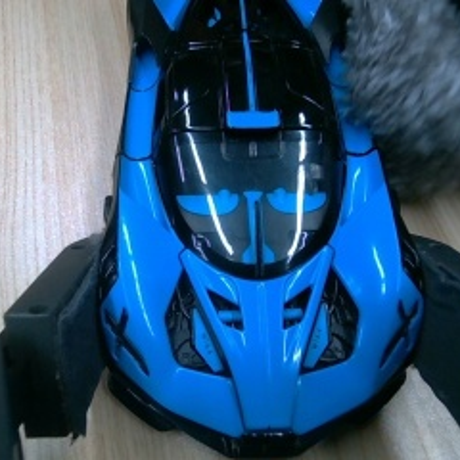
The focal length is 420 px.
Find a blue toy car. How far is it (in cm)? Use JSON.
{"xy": [259, 276], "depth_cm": 7.4}
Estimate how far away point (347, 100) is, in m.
0.09
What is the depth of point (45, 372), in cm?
6.3
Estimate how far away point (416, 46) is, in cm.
9.4
